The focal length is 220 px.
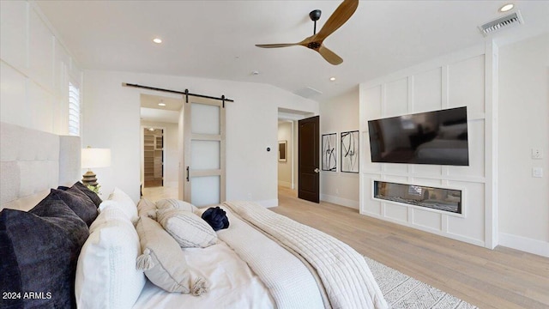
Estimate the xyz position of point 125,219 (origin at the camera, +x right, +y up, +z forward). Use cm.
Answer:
(-92, -40, 139)

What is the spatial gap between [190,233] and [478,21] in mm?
3789

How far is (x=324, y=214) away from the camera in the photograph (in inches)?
187

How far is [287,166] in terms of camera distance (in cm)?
877

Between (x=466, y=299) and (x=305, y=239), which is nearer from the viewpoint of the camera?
(x=305, y=239)

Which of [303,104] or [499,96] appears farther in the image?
[303,104]

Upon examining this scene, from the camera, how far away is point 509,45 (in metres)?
3.07

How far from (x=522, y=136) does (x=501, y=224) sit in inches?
48.8

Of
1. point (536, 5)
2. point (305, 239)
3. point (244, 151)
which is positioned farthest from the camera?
point (244, 151)

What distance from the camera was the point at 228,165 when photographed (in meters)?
4.91

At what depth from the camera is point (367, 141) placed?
15.2ft

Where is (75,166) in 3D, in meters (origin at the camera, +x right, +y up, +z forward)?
(-2.24, -0.14, 2.52)

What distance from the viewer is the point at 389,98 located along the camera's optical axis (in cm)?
420

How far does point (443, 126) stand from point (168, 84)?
15.8ft

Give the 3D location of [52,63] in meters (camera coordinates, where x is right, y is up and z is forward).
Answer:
(-2.52, 1.03, 2.55)

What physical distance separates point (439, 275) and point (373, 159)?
236 centimetres

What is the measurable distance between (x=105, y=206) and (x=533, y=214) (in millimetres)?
4728

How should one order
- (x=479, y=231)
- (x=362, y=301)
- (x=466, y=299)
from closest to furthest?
1. (x=362, y=301)
2. (x=466, y=299)
3. (x=479, y=231)

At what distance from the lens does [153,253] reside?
113 centimetres

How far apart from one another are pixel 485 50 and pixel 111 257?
4.55 metres

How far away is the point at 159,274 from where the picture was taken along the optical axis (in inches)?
43.0

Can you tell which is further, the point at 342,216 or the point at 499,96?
the point at 342,216

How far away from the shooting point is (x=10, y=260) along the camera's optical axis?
775 mm
